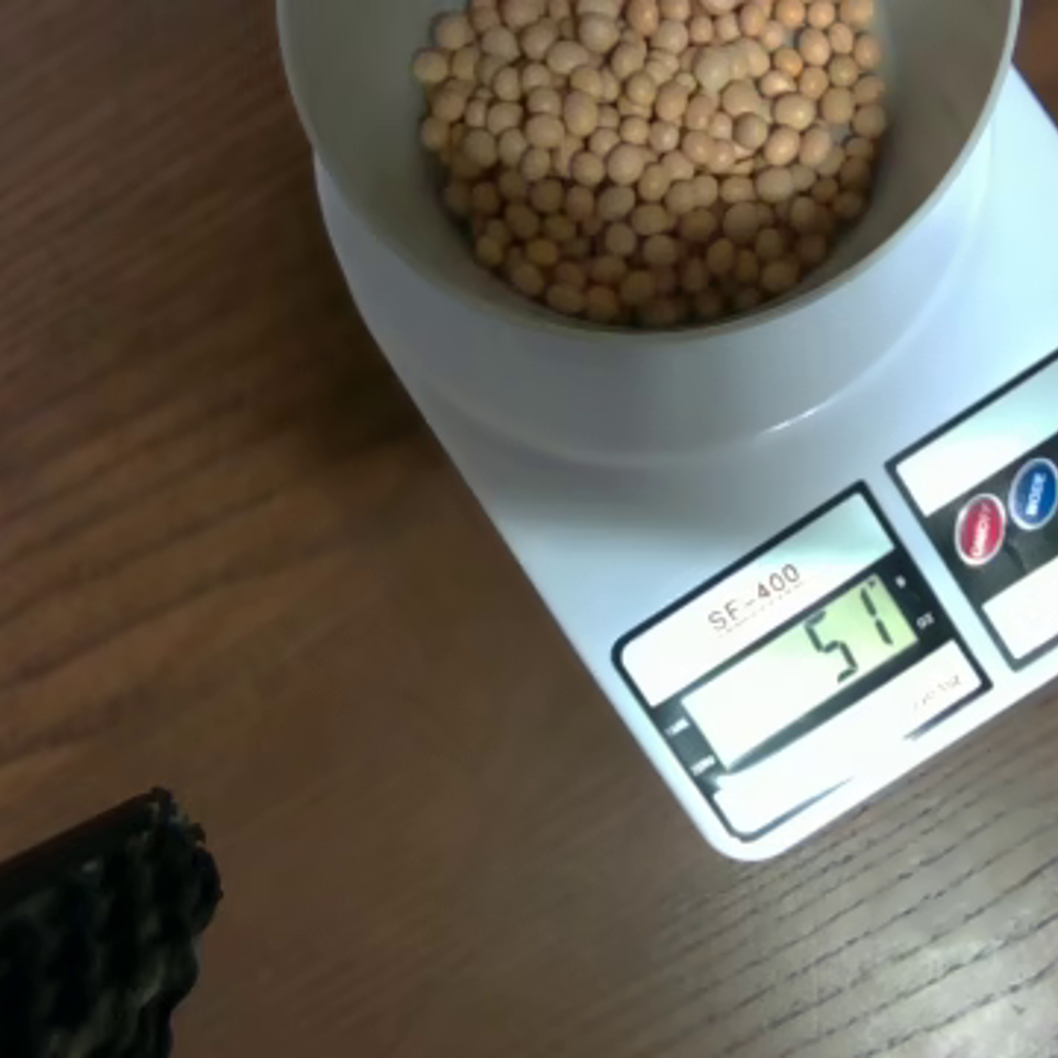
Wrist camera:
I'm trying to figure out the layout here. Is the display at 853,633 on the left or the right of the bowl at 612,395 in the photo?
right
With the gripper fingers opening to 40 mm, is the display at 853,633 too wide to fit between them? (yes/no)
no
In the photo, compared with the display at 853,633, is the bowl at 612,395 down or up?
up
